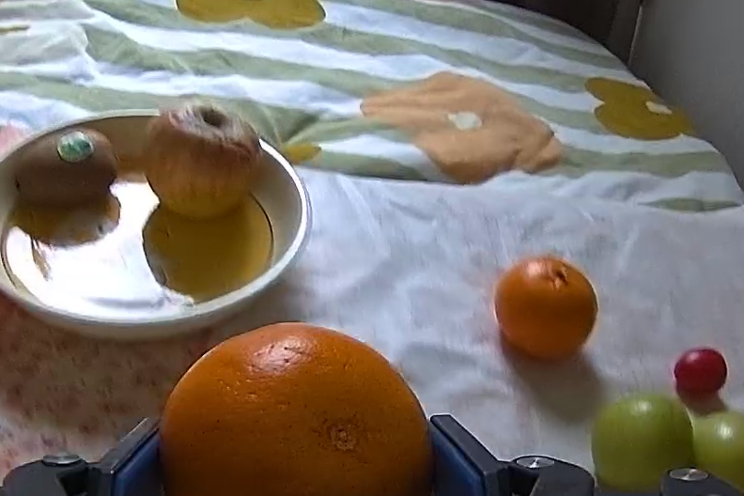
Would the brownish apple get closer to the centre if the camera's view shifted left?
yes
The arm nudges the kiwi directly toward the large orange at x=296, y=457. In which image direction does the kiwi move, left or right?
right
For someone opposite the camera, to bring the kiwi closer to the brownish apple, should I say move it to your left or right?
left
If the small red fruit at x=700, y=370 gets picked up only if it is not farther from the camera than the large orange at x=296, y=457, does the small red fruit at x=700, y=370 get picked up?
no
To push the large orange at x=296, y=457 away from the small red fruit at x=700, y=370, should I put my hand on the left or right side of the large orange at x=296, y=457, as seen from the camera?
right
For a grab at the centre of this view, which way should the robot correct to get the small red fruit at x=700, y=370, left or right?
right
